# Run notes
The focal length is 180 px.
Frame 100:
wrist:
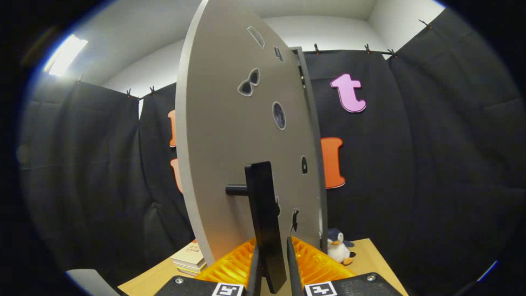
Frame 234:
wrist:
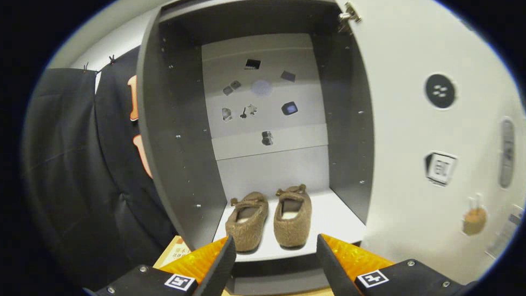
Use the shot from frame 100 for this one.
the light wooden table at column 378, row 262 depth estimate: 43.5 centimeters
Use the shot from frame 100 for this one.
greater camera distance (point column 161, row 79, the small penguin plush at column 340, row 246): point column 161, row 79
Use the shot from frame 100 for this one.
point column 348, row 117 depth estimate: 79.0 centimeters
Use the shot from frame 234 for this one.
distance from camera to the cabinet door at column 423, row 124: 14.0 centimeters
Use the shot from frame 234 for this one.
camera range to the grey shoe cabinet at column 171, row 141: 26.9 centimeters
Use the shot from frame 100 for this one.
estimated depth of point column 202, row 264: 53.6 centimeters
